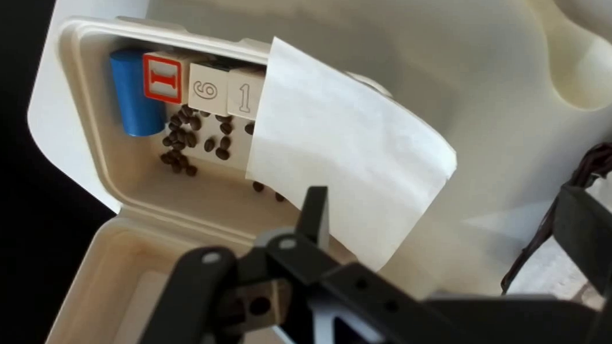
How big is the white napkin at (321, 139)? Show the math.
Actual span ≈ 12.4 cm
Opposite edges: (262, 95), (422, 214)
Apparent span = √((422 - 262)² + (214 - 95)²) = 199 px
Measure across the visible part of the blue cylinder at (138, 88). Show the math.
Actual span ≈ 6.6 cm
Opposite edges: (130, 49), (148, 135)
Apparent span = √((148 - 130)² + (135 - 49)²) = 88 px
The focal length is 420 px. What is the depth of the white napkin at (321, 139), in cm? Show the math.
Distance from the camera = focal length · actual span / apparent span = 420 · 12.4 / 199 = 26.2 cm
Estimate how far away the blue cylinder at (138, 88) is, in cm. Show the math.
Distance from the camera = focal length · actual span / apparent span = 420 · 6.6 / 88 = 31.5 cm
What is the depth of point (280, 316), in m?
0.117
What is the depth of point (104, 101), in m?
0.321
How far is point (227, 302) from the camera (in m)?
0.100
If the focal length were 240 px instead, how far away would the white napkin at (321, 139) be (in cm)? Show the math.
Distance from the camera = focal length · actual span / apparent span = 240 · 12.4 / 199 = 15.0 cm
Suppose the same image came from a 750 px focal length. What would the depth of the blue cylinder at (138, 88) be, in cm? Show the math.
Distance from the camera = focal length · actual span / apparent span = 750 · 6.6 / 88 = 56.2 cm
